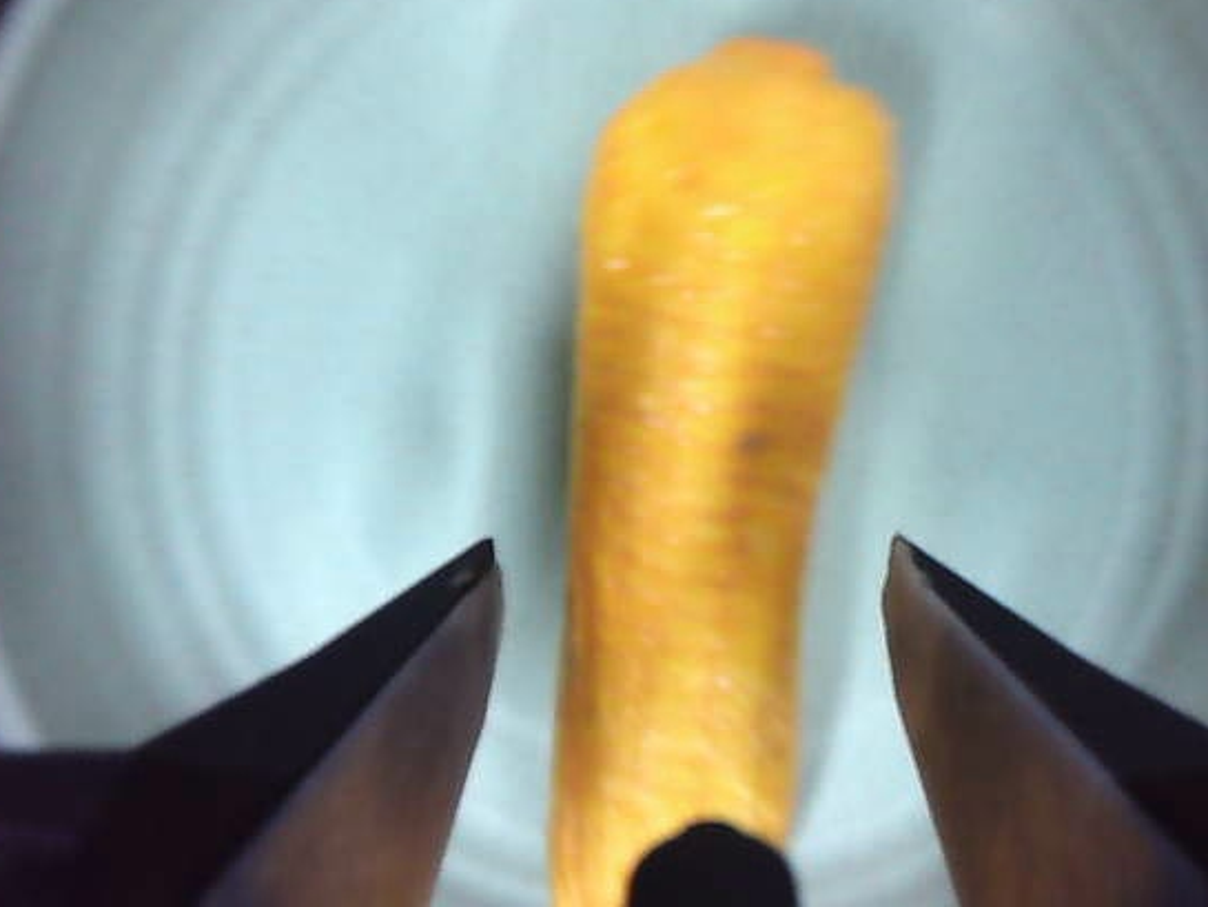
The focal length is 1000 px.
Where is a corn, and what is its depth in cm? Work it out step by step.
Location: (710, 486)
Edges: (573, 468), (821, 480)
Size in pixels = √((821 − 573)² + (480 − 468)²) = 248 px
True size ≈ 3.1 cm
Depth = focal length × true size / size in pixels = 1000 × 3.1 / 248 = 12.5 cm
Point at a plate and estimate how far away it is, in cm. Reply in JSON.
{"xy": [236, 287], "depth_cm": 15.0}
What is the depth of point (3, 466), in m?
0.138
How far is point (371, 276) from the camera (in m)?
0.151
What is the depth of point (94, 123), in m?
0.135
